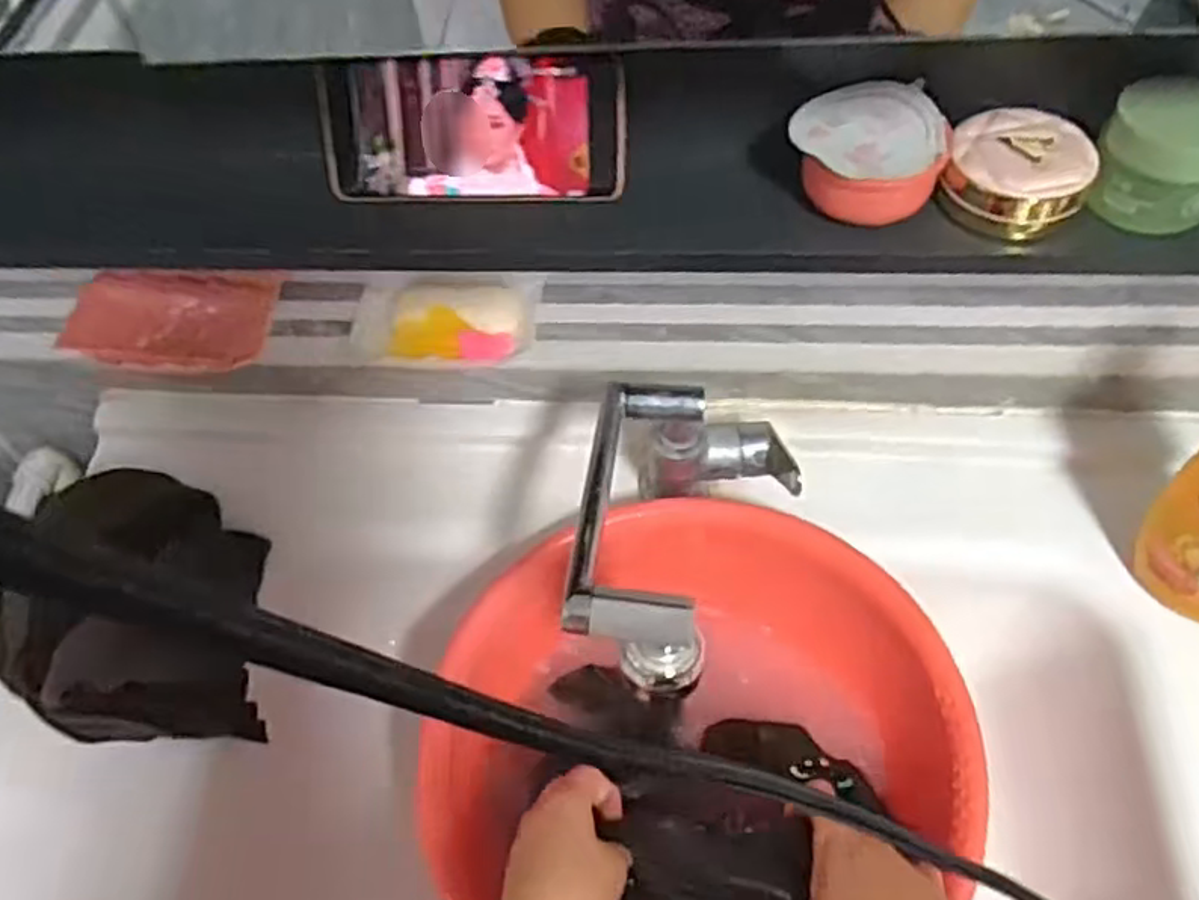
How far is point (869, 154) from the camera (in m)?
0.460
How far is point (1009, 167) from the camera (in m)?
0.466
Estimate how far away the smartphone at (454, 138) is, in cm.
51.0
